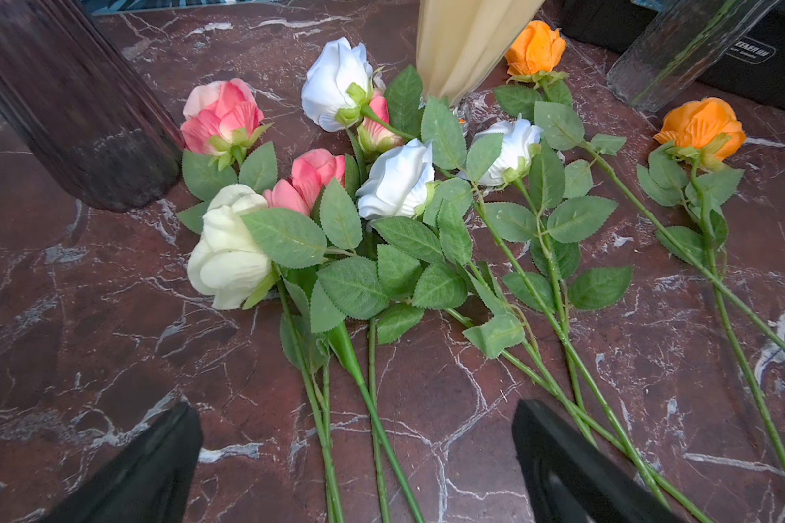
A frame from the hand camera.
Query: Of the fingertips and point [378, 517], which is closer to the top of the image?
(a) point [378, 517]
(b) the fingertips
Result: b
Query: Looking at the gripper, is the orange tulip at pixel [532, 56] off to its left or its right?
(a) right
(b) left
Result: a
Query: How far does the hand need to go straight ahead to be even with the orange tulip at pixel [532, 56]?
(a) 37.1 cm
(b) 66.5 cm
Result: a
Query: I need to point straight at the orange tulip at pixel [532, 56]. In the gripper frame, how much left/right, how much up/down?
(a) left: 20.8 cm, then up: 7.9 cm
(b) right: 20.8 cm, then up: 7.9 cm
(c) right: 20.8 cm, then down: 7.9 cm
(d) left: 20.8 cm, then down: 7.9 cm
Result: b
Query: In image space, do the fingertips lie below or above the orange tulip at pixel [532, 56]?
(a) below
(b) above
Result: a
